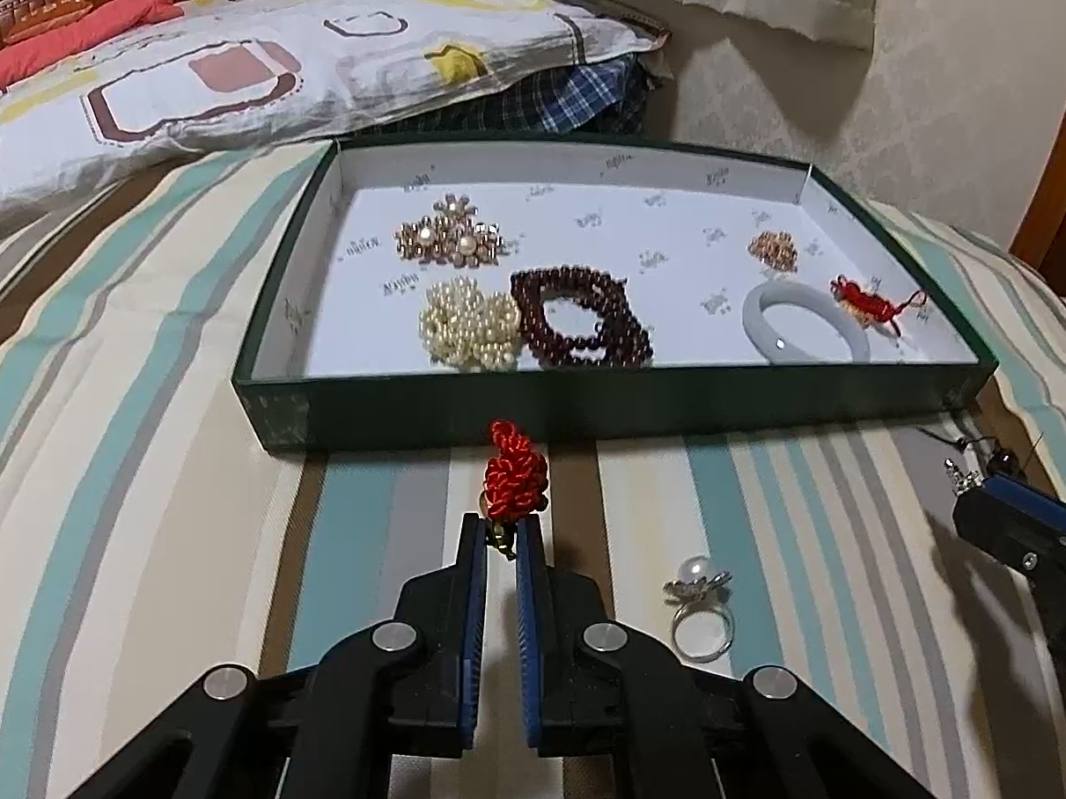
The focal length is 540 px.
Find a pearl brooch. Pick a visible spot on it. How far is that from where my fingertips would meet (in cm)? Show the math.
Where the fingertips would meet: pixel (501, 539), depth ≈ 13.1 cm
Pearl brooch: pixel (469, 328), depth ≈ 20.4 cm
Forward = object depth − fingertip depth = 20.4 − 13.1 = 7.3 cm
Right of the fingertips ≈ -1.2 cm
Down from the fingertips ≈ -6.1 cm
Total distance = √(forward² + right² + down²) = √(7.3² + (-1.2)² + (-6.1)²) = 9.6 cm
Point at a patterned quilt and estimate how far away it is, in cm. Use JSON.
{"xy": [49, 519], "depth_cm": 14.5}
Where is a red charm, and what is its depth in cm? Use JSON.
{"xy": [871, 308], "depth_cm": 24.3}
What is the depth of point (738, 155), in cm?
31.8
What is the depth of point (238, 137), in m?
0.464
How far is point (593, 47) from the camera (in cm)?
73.8
